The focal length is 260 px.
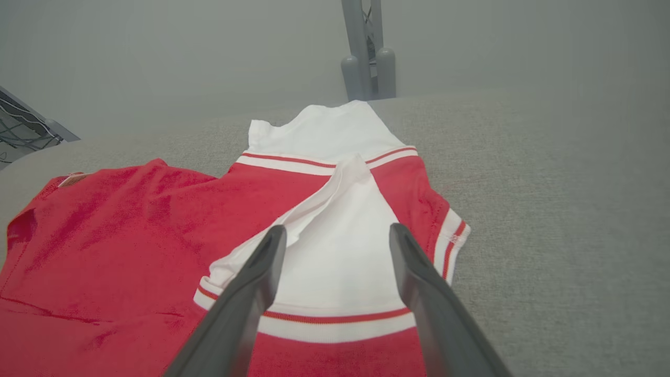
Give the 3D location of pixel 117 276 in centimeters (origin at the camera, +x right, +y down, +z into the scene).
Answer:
(-17.8, 5.6, 20.5)

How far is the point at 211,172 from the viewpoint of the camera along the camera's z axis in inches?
10.01

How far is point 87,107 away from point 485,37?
100.0 centimetres

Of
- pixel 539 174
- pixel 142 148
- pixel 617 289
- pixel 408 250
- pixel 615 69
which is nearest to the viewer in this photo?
pixel 408 250

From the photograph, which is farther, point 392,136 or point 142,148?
point 142,148

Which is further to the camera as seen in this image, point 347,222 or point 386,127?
point 386,127

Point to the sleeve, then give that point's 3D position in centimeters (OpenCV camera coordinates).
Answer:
(339,252), at (0.3, 2.9, 16.9)

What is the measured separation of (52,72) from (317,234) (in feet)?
2.91

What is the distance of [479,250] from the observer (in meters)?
0.16

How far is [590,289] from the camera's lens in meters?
0.14

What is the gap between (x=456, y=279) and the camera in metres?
0.15

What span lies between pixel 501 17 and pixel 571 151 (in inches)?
16.17

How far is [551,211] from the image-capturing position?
0.17 meters

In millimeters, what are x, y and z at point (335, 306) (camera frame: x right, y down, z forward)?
(0, 57, 149)

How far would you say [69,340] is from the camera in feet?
0.59

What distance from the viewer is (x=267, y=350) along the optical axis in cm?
14.4

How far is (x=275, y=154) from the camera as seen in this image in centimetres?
23.9

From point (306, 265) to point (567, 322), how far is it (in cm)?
14.9
